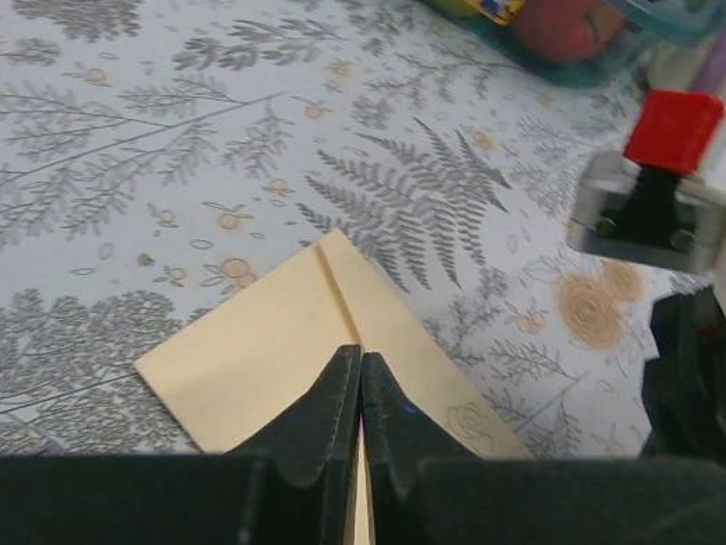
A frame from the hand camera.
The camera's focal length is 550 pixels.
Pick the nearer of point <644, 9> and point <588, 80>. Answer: Point <644, 9>, it seems.
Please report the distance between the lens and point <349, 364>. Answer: About 0.128 meters from the camera.
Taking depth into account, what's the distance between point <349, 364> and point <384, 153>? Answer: It comes to 0.200 meters.
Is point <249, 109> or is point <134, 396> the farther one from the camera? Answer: Point <249, 109>.
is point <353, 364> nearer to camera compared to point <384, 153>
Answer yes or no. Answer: yes
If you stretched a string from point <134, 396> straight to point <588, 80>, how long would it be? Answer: It's about 0.362 meters.
